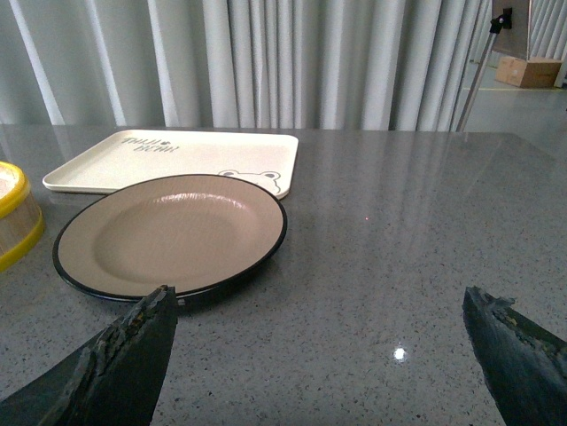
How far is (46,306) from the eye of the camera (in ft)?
1.042

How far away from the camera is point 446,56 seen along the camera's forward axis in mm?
698

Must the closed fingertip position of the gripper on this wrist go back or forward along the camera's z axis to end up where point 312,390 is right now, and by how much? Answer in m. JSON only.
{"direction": "forward", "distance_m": 0.149}

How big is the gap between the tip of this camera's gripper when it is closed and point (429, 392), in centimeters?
20.3

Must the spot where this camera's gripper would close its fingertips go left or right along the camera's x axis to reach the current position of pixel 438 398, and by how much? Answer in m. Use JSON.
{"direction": "right", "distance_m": 0.100}

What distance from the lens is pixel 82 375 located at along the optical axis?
6.4 centimetres

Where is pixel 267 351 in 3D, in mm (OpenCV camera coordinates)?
(-13, 106, 277)

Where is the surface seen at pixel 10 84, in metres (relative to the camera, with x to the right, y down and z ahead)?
(-0.613, -0.297, 0.782)

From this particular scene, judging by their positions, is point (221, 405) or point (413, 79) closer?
point (221, 405)

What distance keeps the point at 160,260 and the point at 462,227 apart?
1.163 feet

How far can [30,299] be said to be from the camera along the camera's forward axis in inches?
12.80

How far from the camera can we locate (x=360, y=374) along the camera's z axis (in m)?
0.260

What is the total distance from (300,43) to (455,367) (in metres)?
0.635

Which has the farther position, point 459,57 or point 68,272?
point 459,57

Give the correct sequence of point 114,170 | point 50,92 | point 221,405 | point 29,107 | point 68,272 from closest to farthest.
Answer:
point 221,405 → point 68,272 → point 114,170 → point 50,92 → point 29,107

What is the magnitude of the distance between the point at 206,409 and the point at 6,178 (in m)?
0.368

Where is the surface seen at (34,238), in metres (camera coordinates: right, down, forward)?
(-0.286, 0.024, 0.401)

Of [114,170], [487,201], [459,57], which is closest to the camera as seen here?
[487,201]

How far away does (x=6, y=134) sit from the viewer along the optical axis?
747 millimetres

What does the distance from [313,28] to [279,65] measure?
0.095m

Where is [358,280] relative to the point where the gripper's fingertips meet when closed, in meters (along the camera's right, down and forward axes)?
(0.066, 0.041, 0.251)

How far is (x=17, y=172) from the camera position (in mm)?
408

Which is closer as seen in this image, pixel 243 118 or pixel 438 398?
pixel 438 398

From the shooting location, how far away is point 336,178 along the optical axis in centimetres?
55.8

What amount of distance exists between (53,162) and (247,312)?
1.683 feet

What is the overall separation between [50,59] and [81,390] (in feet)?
2.925

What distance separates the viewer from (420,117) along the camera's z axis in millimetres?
778
